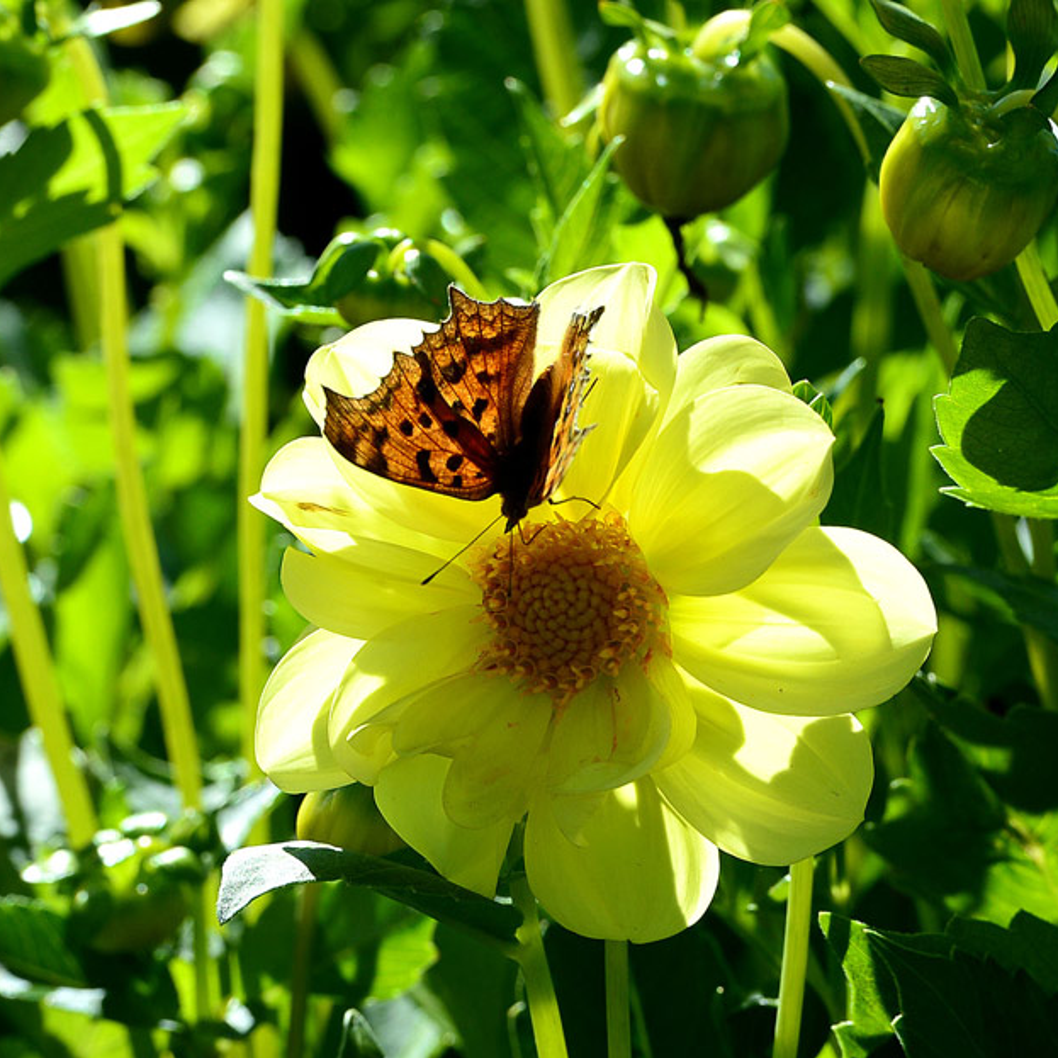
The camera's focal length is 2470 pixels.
> distance camera the yellow dahlia flower at (596, 632)
Use mm.
351 mm
> From this photo, how wide is the flower center disc, in mm?
25 mm
> Before I do anything, I need to know how wide the yellow dahlia flower at (596, 632) is. Use mm.
91 mm
> Looking at the yellow petal at (812, 629), how wide is it, in mm?
23 mm
> What's the physical length of the yellow petal at (812, 629), in mm?
34 mm
